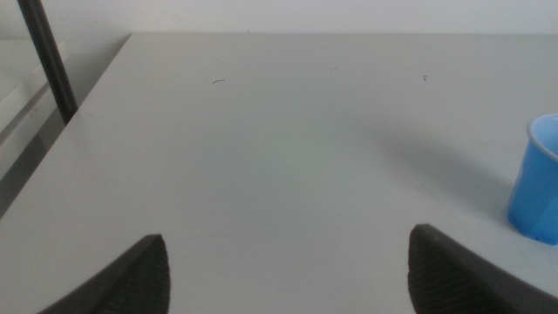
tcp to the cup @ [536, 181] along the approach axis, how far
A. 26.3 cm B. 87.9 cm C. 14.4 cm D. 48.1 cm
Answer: C. 14.4 cm
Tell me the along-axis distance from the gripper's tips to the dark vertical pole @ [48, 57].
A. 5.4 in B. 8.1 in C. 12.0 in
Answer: C. 12.0 in
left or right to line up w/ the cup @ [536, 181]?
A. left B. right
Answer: B. right
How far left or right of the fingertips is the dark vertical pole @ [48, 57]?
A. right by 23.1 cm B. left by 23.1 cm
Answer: B. left by 23.1 cm
